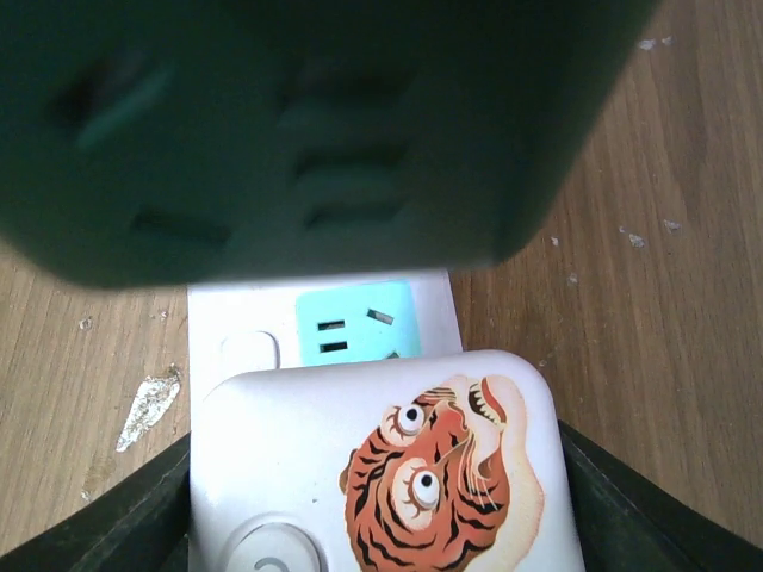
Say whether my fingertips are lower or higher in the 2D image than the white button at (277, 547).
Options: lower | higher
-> higher
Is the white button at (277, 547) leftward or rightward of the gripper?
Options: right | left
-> left
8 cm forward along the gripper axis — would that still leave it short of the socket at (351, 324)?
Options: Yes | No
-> No
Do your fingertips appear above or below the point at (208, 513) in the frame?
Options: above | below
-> above
